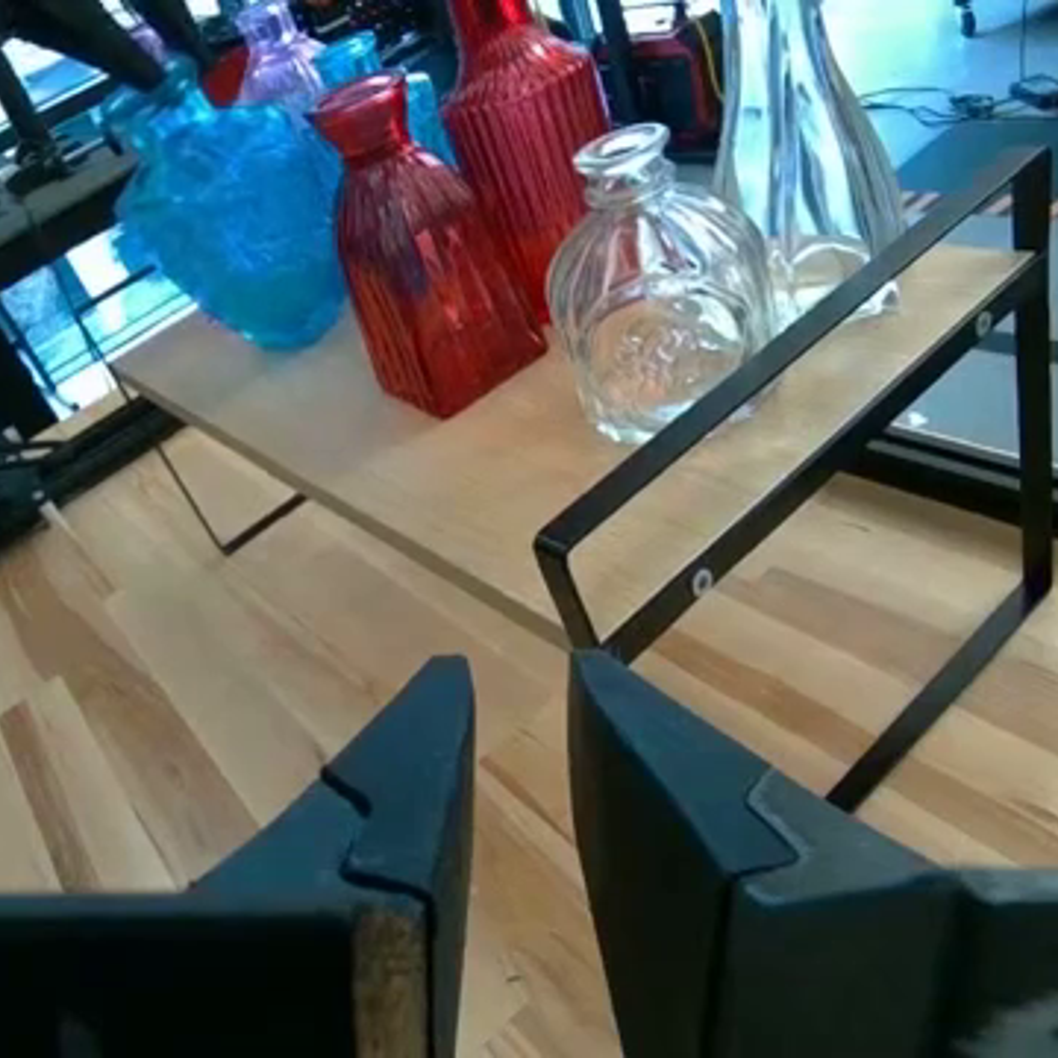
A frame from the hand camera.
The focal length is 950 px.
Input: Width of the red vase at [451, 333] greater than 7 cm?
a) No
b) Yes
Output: a
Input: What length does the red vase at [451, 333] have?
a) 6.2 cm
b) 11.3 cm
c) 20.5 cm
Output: b
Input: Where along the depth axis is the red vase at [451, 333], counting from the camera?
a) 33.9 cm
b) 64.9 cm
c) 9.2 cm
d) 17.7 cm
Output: a
